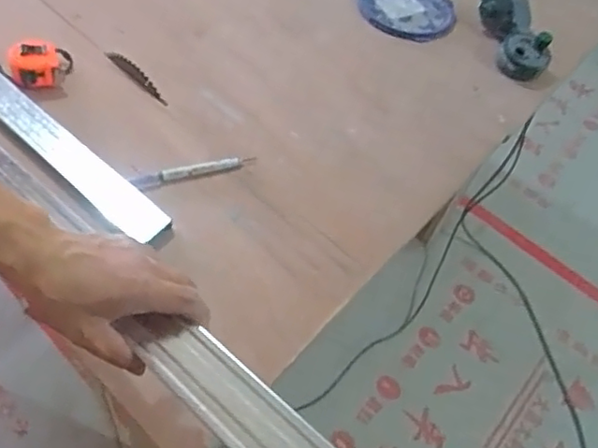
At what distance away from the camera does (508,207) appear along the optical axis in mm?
1902

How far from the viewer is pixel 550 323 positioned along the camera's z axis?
62.53 inches

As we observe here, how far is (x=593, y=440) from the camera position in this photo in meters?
1.48

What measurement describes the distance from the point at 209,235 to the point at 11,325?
0.85 meters

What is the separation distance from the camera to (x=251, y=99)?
2.657 feet

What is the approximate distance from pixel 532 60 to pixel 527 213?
101.8 cm

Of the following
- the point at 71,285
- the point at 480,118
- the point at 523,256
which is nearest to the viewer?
the point at 71,285

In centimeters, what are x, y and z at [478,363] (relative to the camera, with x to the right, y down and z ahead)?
(40.6, 31.6, 150.8)

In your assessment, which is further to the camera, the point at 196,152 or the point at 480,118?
the point at 480,118

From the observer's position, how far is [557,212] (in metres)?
1.85

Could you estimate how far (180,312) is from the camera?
458 millimetres

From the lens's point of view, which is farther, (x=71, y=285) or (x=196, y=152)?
(x=196, y=152)

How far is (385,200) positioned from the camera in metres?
0.76

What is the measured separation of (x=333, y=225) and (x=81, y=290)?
1.146 ft

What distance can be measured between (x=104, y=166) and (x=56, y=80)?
6.40 inches

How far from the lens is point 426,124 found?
0.83m

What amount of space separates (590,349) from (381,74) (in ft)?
3.40

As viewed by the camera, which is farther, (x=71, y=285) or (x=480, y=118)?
(x=480, y=118)

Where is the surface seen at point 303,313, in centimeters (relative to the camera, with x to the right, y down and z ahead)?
(0.1, 9.0, 64.2)

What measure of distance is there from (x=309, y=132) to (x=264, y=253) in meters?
0.19

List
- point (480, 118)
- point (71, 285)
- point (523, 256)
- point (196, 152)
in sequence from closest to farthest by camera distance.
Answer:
1. point (71, 285)
2. point (196, 152)
3. point (480, 118)
4. point (523, 256)

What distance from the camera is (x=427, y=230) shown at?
1.67 meters

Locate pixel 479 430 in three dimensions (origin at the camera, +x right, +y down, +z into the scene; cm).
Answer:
(37.5, 43.5, 140.2)
